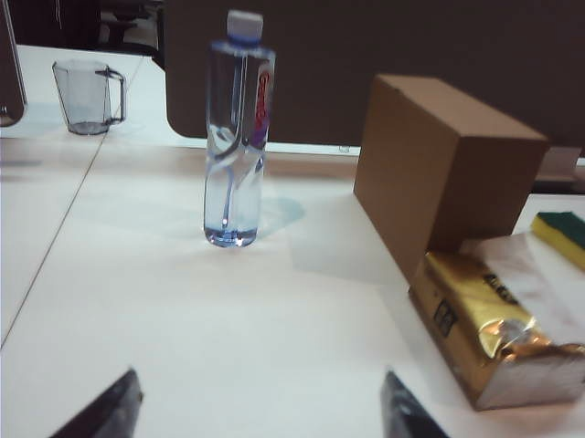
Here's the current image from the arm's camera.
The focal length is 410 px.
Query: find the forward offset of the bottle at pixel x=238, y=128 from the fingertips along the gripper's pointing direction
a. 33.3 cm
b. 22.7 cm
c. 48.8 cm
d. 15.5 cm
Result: a
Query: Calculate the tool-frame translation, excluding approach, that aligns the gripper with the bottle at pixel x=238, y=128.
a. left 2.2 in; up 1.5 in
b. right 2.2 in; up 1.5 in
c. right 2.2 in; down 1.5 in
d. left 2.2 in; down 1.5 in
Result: d
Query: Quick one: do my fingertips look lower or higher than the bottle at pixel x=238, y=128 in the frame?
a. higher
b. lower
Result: b
